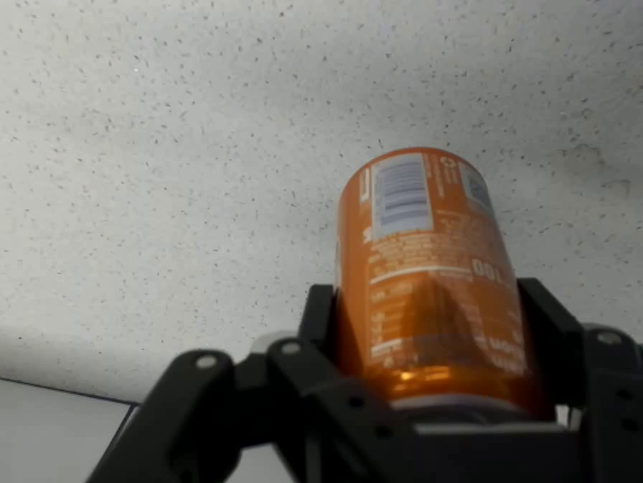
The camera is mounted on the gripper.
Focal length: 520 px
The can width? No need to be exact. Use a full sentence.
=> The can is roughly 5 centimeters across.
